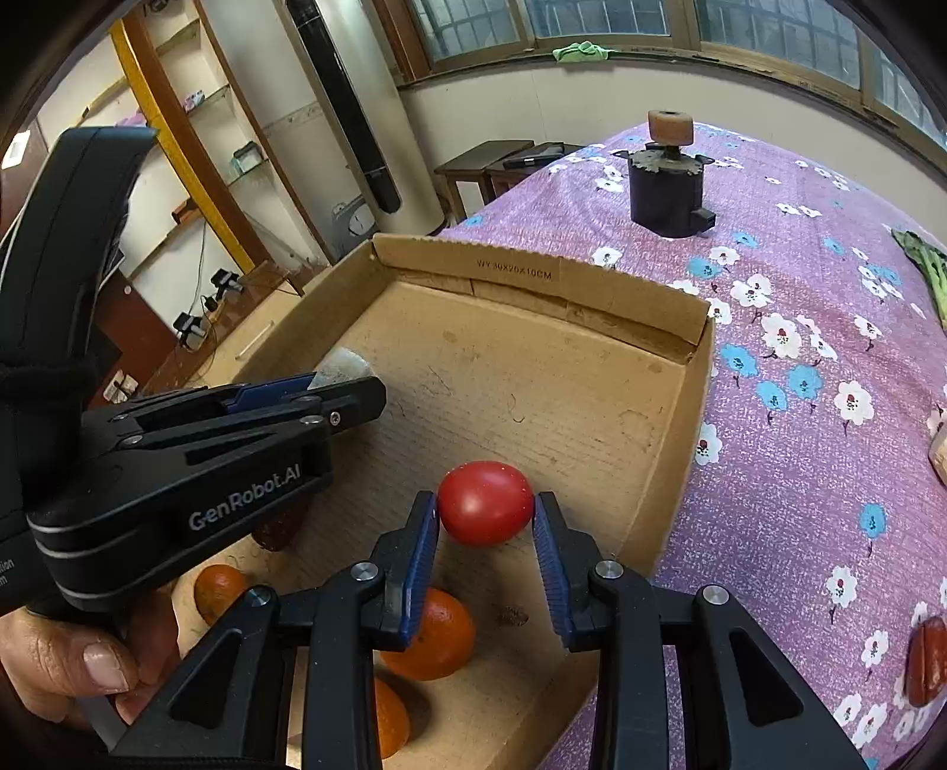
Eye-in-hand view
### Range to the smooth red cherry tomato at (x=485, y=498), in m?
0.108

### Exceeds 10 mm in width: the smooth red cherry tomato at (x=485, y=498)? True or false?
true

